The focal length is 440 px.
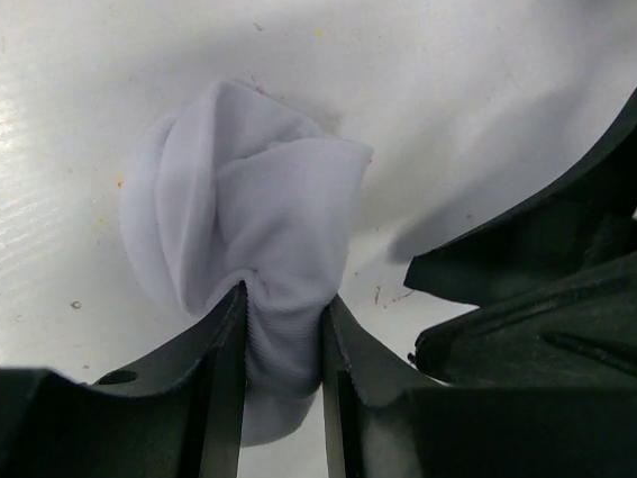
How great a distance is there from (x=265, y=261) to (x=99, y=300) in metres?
0.060

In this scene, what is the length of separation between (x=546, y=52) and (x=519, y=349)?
169 millimetres

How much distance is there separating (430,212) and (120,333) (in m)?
0.142

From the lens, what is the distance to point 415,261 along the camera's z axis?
186 millimetres

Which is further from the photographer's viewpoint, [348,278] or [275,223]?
[348,278]

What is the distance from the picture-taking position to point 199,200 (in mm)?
132

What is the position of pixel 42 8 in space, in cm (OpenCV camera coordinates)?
(-7.7, -6.4, 12.0)

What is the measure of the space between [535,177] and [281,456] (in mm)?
191

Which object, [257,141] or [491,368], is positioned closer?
[491,368]

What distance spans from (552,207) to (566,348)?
7.0cm

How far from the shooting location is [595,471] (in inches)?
1.20

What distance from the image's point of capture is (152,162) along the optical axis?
0.459ft

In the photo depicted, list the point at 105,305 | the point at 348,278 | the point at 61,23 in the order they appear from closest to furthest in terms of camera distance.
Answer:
1. the point at 61,23
2. the point at 105,305
3. the point at 348,278

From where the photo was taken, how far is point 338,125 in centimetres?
17.4

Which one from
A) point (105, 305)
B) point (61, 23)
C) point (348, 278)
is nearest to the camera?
point (61, 23)

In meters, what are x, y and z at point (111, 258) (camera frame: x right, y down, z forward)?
(-0.068, 0.006, 0.143)

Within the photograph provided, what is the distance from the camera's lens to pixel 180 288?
0.135m

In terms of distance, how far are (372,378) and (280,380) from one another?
6.2cm

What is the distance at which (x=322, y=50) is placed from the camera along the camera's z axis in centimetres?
16.4

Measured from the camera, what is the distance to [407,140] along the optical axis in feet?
0.629

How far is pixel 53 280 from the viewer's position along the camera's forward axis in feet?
0.445

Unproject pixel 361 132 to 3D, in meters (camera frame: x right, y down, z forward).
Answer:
(0.017, -0.043, 0.180)
